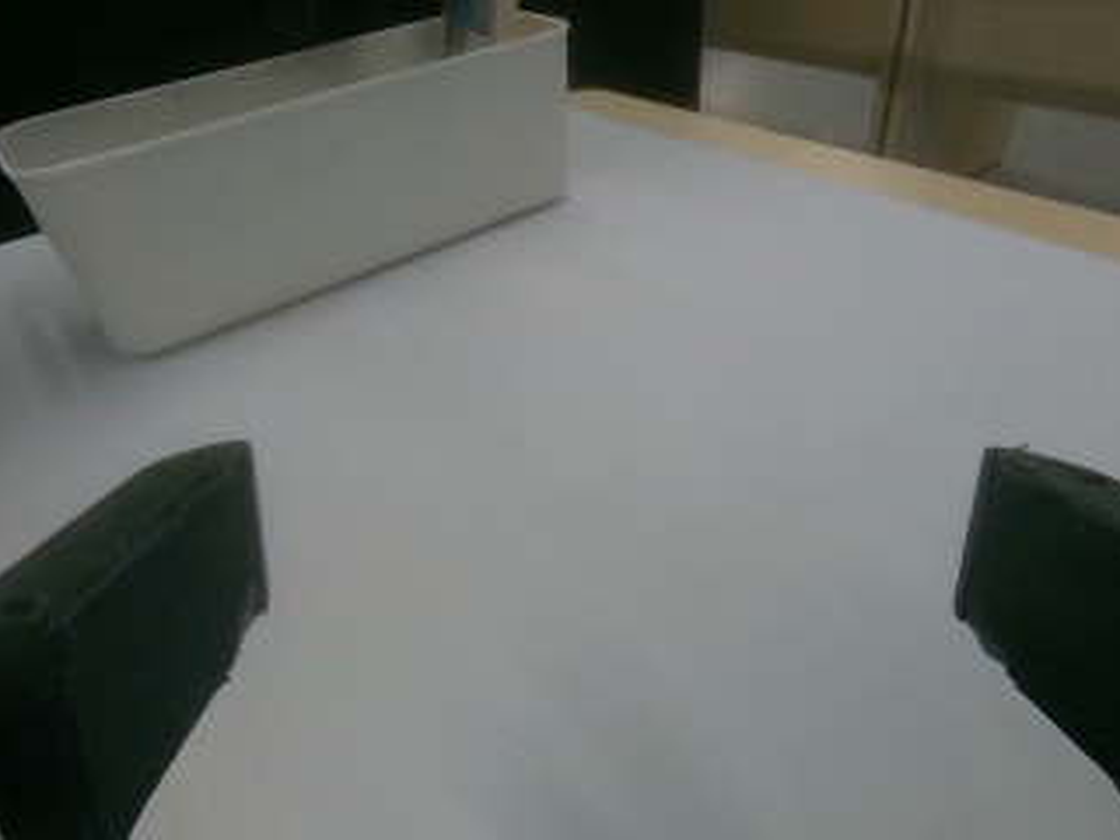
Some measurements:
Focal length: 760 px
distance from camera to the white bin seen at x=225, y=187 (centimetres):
33.7
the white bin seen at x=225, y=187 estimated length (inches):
10.2
